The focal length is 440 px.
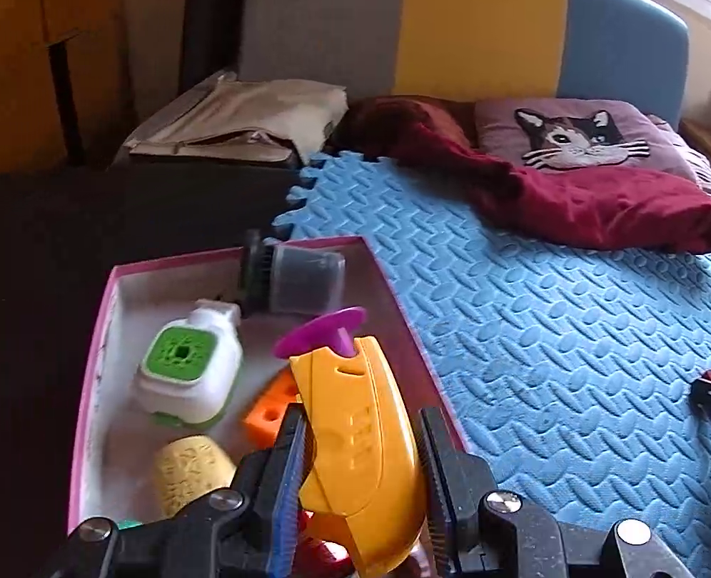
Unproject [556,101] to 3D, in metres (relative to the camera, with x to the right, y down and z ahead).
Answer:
(0.435, -0.412, 0.822)

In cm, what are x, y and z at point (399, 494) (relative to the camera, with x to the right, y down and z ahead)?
(1.0, 4.8, 9.4)

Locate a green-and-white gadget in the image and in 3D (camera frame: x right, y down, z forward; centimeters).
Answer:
(187,366), at (-8.5, 3.8, 20.7)

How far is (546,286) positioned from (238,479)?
12.67 inches

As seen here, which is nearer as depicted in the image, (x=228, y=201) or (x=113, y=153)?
(x=228, y=201)

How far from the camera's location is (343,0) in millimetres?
841

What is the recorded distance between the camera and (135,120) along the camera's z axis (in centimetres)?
129.0

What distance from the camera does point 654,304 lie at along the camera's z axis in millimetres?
342

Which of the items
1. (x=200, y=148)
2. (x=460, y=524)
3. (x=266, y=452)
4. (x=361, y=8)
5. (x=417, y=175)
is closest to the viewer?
(x=460, y=524)

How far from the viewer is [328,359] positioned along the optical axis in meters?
0.121

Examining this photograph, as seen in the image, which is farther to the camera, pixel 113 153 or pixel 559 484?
pixel 113 153

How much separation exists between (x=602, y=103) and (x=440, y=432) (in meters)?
0.961

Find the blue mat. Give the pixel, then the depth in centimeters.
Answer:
[564, 345], 29.6 centimeters

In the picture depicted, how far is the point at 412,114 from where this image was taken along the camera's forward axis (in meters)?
0.622

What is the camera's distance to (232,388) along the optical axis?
0.740ft

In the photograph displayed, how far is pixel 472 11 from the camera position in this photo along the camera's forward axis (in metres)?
0.814

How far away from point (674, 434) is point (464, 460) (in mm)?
253

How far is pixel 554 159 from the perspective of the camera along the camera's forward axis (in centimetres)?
69.3

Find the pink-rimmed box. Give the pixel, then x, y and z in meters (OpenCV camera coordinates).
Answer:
(98,345), at (-0.156, 0.033, 0.232)

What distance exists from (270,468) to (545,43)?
1048mm
